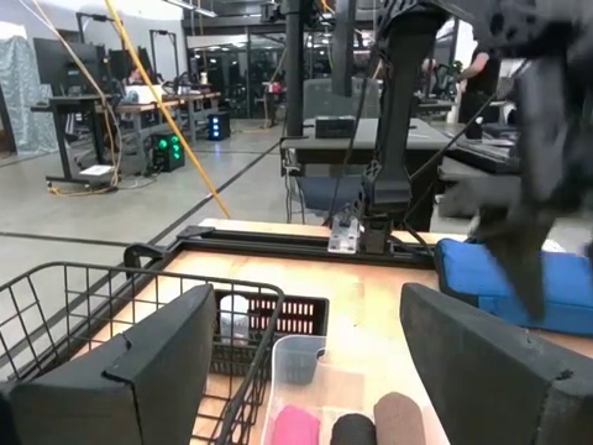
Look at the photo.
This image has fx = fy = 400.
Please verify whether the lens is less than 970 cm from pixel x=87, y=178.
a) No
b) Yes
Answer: b
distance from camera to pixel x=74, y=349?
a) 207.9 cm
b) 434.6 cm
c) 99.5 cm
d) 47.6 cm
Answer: d
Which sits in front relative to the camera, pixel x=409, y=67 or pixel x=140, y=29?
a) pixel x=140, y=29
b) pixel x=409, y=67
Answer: b
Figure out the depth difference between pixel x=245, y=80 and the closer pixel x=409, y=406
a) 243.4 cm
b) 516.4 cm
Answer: b
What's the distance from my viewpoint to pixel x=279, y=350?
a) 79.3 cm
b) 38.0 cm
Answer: b
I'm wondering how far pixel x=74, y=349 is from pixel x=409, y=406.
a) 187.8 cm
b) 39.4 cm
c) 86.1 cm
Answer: b
